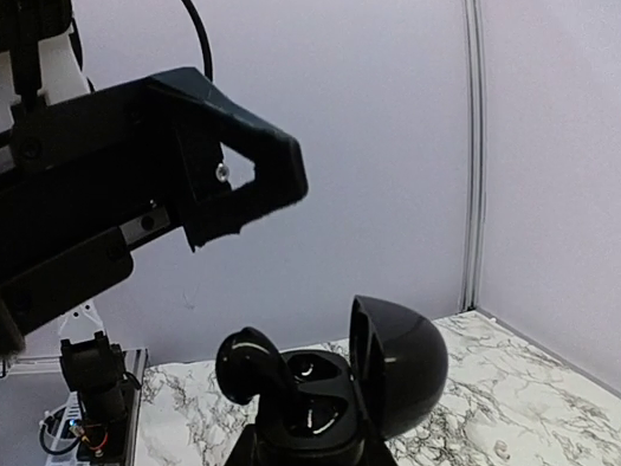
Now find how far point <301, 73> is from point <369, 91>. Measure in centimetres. Close to 14.2 centimetres.
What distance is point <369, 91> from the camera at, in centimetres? Roughly 76.4 centimetres.
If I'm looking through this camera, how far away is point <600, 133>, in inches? Somewhere near 21.3 inches.
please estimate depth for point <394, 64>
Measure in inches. 30.3 inches.
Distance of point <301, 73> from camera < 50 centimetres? no
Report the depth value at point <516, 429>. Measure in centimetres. The depth is 46.7 centimetres.
